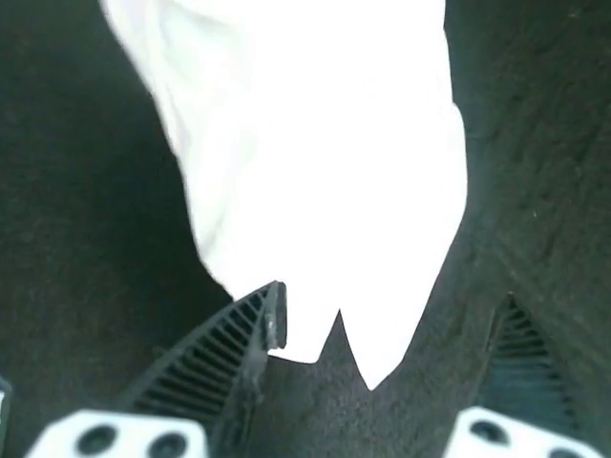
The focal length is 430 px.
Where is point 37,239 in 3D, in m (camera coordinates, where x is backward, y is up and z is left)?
(-0.189, -0.004, 0.122)

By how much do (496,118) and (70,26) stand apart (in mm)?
175

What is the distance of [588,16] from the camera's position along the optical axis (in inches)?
6.77

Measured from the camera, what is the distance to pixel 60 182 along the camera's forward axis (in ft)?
0.600

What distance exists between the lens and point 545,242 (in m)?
0.194

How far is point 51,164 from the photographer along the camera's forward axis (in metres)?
0.181

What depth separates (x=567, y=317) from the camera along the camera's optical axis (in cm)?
20.3

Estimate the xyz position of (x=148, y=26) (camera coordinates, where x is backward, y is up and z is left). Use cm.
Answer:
(-16.6, 7.8, 6.5)

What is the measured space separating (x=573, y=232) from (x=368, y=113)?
107 millimetres

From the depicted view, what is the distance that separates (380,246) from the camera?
7.57 inches

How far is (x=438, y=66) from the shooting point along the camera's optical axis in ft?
0.570

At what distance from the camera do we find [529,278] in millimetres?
198

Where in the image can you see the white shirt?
[325,163]

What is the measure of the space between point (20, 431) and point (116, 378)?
6.2 centimetres

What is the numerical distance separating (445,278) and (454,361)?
0.142 ft
